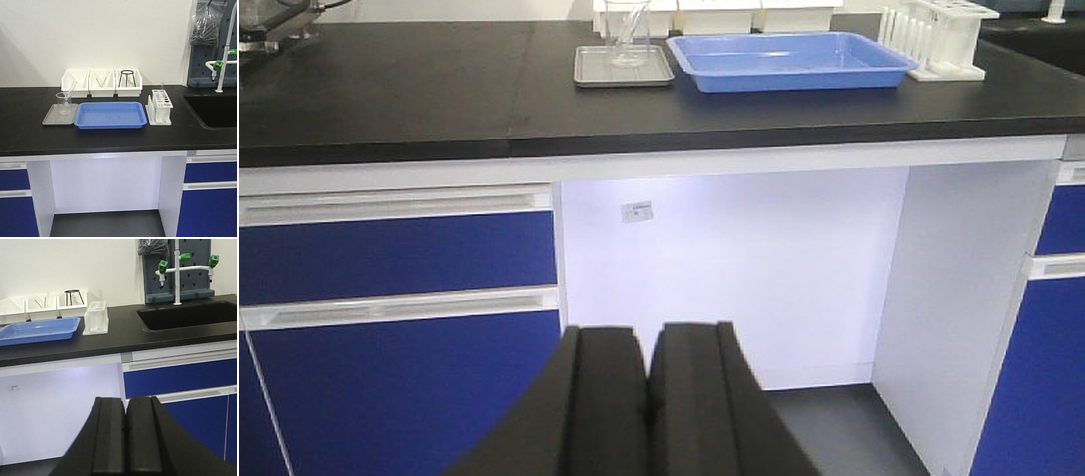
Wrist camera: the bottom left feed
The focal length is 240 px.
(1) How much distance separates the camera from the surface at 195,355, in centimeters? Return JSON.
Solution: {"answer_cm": 84.9}
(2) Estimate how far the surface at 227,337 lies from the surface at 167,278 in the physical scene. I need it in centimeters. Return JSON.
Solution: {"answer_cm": 73.9}
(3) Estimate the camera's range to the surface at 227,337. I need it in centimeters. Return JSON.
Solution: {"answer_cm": 81.4}
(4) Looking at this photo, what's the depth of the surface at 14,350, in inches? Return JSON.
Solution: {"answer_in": 33.7}
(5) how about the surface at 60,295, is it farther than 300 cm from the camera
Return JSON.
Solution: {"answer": false}
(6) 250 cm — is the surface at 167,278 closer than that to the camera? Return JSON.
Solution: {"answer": true}
